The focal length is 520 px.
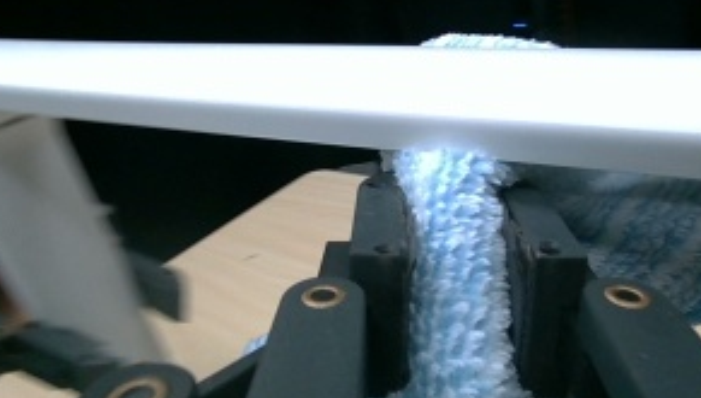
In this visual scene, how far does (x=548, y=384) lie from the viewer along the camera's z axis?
3.09 inches

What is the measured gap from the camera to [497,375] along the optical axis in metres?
0.080

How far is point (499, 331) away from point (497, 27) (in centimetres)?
188.7

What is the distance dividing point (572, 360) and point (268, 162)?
1.696 meters

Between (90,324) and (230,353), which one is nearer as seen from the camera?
(90,324)

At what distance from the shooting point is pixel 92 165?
51.19 inches

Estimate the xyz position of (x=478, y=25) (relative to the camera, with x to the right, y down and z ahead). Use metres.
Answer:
(0.452, -0.612, 1.791)

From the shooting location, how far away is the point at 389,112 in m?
0.091

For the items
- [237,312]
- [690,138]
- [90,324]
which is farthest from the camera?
[237,312]

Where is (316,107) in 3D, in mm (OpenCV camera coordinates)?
(-6, -17, 97)

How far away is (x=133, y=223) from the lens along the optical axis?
140.0cm

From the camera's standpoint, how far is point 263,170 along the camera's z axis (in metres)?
1.722

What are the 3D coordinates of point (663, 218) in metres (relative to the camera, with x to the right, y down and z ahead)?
(0.061, 0.004, 0.096)

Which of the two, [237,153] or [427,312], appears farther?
[237,153]

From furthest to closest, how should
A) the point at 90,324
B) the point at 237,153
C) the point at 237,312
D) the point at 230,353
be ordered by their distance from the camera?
the point at 237,153 → the point at 237,312 → the point at 230,353 → the point at 90,324

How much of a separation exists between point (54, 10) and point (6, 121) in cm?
118.4

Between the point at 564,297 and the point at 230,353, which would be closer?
the point at 564,297

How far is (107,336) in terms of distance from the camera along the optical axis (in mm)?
220

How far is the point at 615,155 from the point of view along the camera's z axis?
7.5 cm

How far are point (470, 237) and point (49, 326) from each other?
183 millimetres

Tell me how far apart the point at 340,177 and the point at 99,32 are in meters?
0.821

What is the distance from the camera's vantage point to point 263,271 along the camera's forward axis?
62.1cm

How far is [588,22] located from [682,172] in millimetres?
2316
